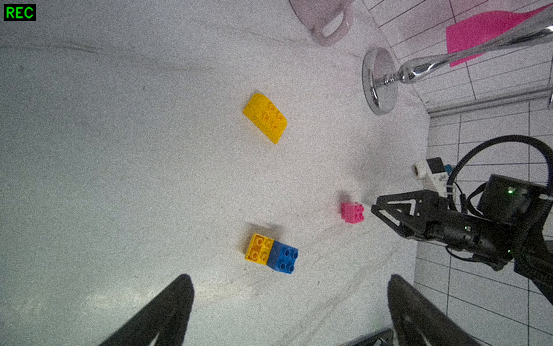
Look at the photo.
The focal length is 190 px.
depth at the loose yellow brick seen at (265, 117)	26.3 centimeters.
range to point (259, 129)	27.4 centimeters.
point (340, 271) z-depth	41.2 centimeters.
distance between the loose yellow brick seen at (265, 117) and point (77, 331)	26.3 centimeters.
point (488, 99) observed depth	63.3 centimeters.
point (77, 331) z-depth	16.2 centimeters.
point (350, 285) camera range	43.6 centimeters.
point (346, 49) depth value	41.6 centimeters.
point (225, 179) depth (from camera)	24.4 centimeters.
